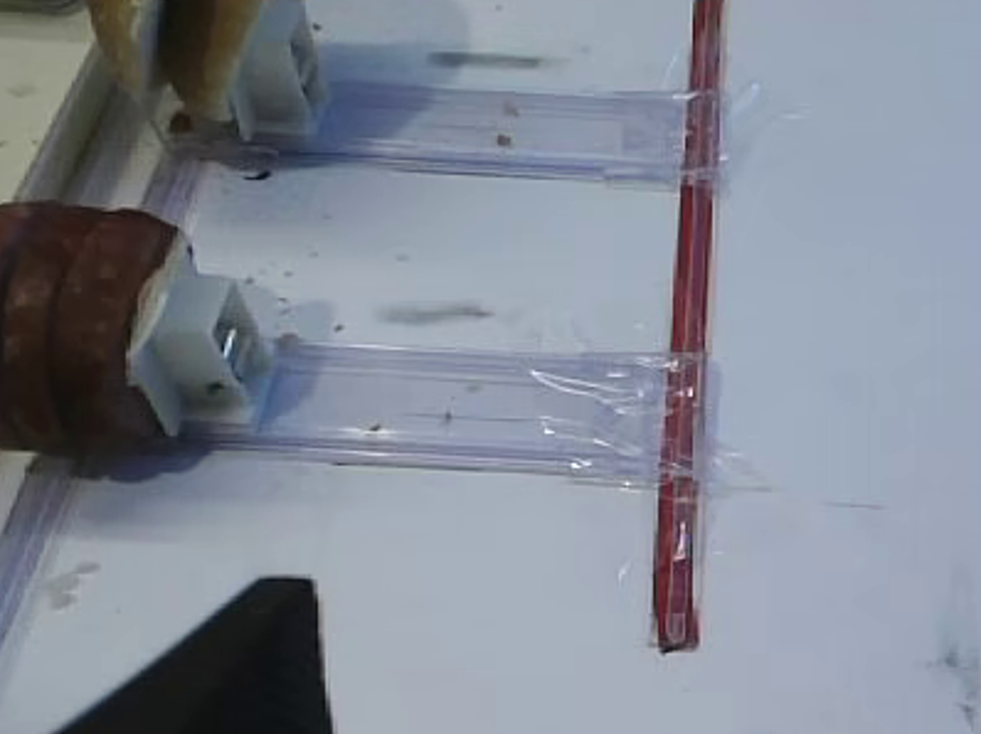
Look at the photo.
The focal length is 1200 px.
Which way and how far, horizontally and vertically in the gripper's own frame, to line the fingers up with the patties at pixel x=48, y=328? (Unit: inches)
left by 5.5 inches, down by 1.0 inches

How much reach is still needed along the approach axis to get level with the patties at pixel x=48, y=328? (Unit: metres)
0.163 metres

